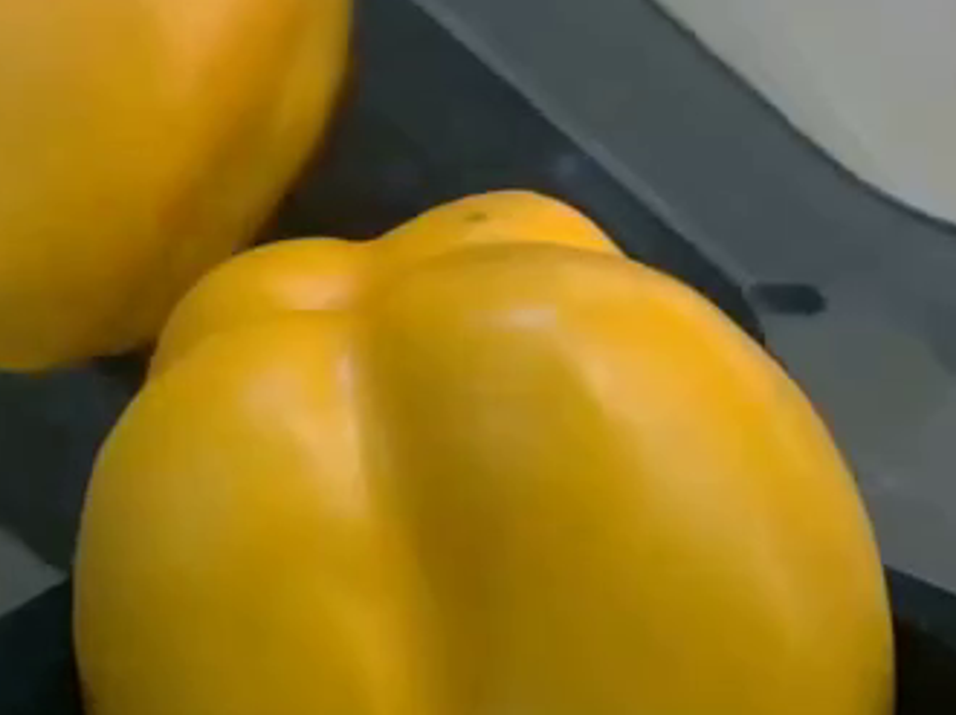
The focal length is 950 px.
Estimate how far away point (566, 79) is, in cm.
16.5
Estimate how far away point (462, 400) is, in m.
0.07
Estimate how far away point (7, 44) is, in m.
0.09
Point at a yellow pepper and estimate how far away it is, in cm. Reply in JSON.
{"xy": [485, 641], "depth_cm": 7.1}
